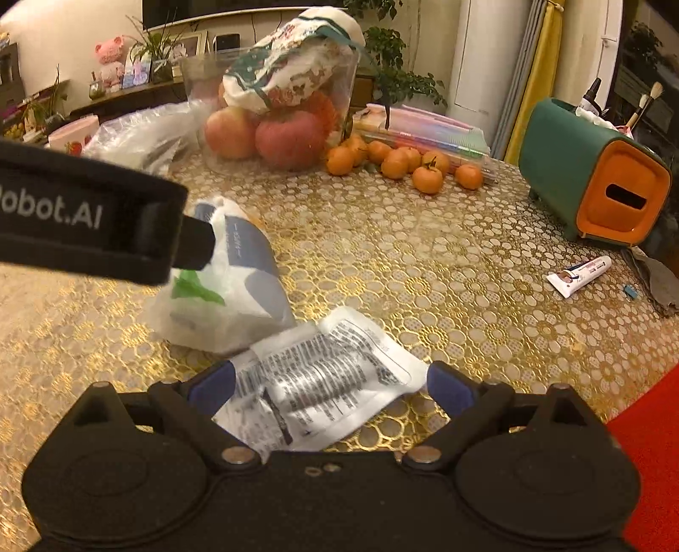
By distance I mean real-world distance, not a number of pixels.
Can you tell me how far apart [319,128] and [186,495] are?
0.357 m

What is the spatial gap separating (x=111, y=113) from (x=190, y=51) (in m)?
0.559

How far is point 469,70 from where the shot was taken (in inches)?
43.48

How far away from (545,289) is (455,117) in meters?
1.408

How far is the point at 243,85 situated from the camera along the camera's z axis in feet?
0.923

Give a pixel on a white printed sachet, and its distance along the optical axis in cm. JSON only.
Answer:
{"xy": [323, 383], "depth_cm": 14.6}

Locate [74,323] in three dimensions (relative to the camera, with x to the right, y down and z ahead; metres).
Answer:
(-0.194, 0.025, 0.177)

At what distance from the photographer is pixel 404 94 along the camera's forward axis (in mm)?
1224

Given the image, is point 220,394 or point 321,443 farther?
point 321,443

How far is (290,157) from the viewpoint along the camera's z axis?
32.5cm

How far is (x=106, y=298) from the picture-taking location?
19.7cm

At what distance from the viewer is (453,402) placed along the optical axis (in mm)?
104

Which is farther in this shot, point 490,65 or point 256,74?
point 490,65

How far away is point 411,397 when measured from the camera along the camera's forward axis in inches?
6.36

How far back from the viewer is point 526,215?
0.324 meters

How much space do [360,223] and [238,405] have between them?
0.191 metres

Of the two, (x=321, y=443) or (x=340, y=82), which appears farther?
(x=340, y=82)

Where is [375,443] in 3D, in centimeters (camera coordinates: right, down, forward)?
(2.1, 7.6, 14.3)
